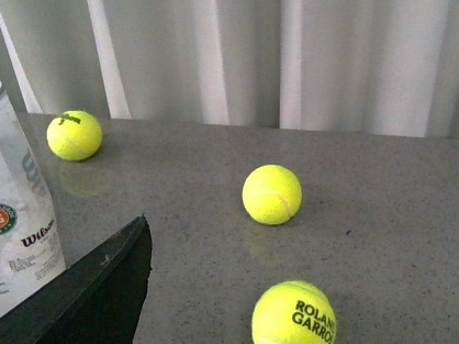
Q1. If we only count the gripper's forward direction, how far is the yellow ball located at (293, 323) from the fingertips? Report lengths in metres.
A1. 0.137

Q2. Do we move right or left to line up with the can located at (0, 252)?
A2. left

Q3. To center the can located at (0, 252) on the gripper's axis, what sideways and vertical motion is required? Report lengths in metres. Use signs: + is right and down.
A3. -0.212, 0.155

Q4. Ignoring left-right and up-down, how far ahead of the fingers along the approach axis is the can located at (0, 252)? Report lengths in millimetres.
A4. 145

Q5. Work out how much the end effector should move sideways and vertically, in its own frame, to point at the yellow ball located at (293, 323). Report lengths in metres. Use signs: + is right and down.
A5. -0.006, 0.218

